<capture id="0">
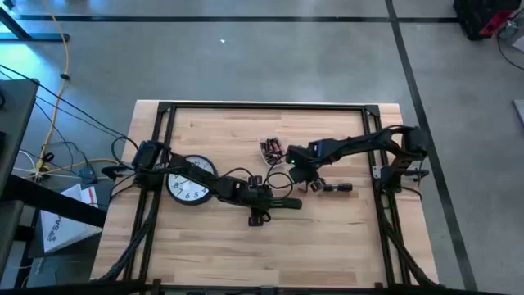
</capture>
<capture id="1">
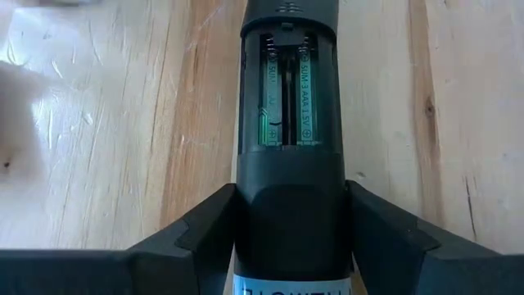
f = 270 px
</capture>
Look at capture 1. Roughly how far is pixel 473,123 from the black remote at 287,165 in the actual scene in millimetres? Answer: 90mm
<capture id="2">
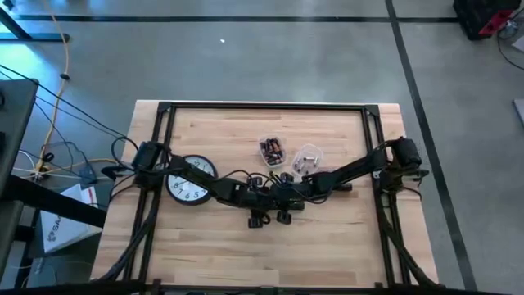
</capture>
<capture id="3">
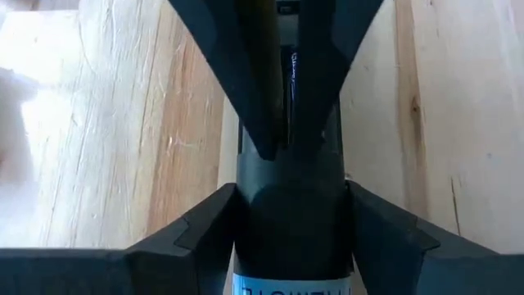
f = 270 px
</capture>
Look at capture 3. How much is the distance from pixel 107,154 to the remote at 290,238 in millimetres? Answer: 96mm
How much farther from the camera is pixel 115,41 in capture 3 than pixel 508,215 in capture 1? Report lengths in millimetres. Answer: 36mm
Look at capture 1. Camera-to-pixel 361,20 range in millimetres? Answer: 130mm
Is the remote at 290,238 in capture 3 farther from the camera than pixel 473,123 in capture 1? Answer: No
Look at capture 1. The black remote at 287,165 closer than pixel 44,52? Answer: Yes
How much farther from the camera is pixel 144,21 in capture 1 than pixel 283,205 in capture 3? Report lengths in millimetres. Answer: 54mm
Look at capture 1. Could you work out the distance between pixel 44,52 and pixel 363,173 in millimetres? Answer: 175mm
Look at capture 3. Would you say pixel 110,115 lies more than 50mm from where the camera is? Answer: Yes
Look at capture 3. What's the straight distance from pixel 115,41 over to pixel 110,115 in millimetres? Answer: 42mm
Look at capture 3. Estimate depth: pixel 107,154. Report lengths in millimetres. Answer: 126mm
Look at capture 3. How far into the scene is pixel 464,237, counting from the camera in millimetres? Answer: 105mm
